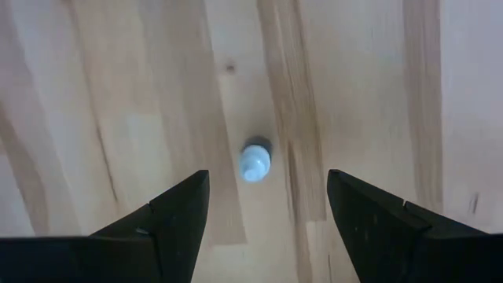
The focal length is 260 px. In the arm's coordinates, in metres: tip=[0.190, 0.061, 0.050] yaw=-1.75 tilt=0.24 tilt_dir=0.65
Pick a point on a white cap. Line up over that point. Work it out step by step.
White cap: at (255, 157)
Where the gripper would land: (283, 151)
Gap right in the picture ≈ -0.012 m
Gap up in the picture ≈ 0.005 m (measured parallel to the ground, though from here the point appears below the landing spot)
Picture right, in the arm's axes = (cos(yaw), sin(yaw)) = (cos(-1.75), sin(-1.75)) = (-0.178, -0.984)
Picture up, in the arm's axes = (-sin(yaw), cos(yaw)) = (0.984, -0.178)
Move = gap right * picture right + gap up * picture up = -0.012 * (-0.178, -0.984) + 0.005 * (0.984, -0.178) = (0.007, 0.011) m
Target = tip + move = (0.190, 0.061) + (0.007, 0.011) = (0.197, 0.072) m
Distance to move = sqrt(0.007^2 + 0.011^2) = 0.013 m
Already lined up (within 0.02 m)? 0.013 < 0.02, so yes
